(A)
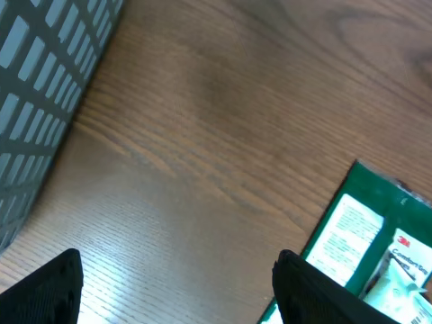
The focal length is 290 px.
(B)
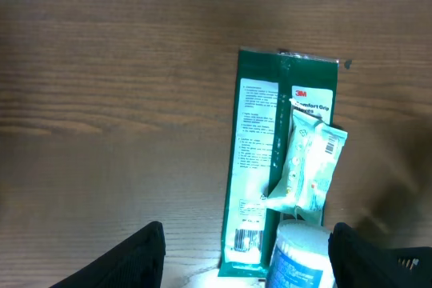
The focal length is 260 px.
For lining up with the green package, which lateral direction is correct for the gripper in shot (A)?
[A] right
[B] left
A
